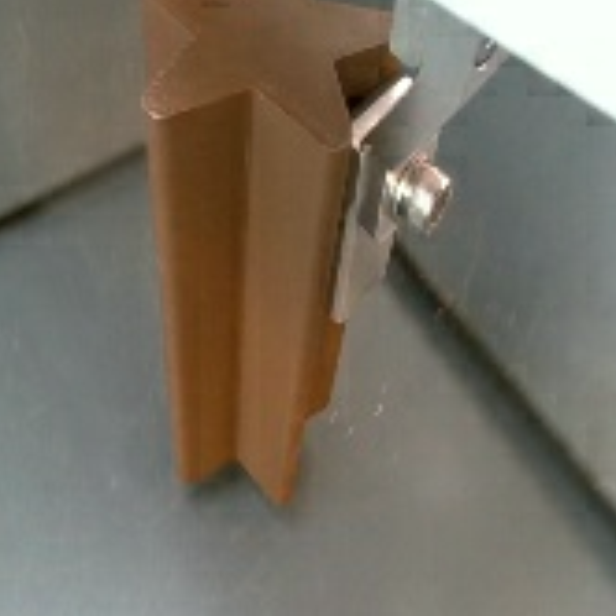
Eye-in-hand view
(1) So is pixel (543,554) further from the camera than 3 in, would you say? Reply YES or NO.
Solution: YES
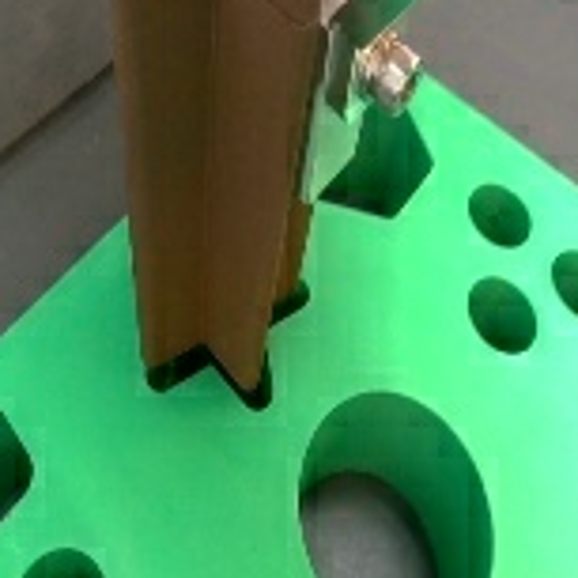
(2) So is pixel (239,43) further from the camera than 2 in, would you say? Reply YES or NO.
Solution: YES
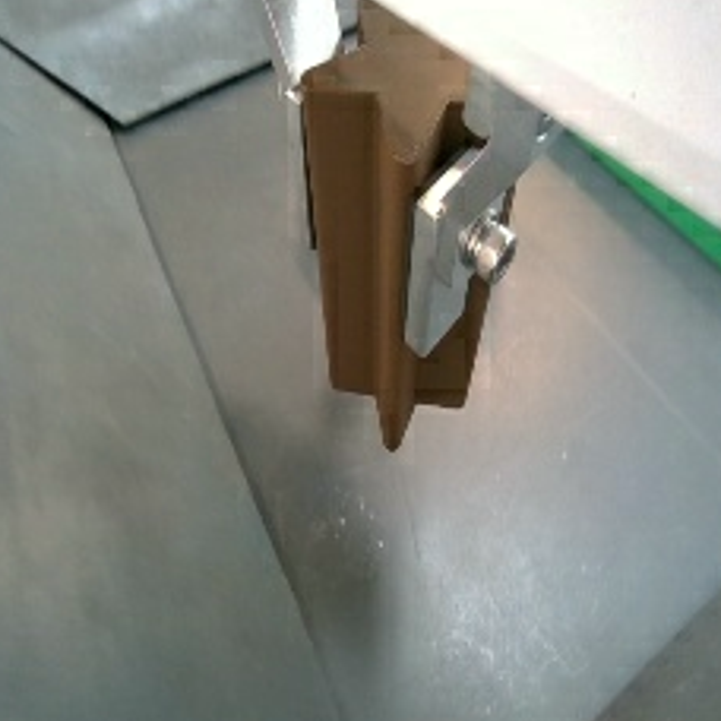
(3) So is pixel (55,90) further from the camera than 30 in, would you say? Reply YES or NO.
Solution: NO
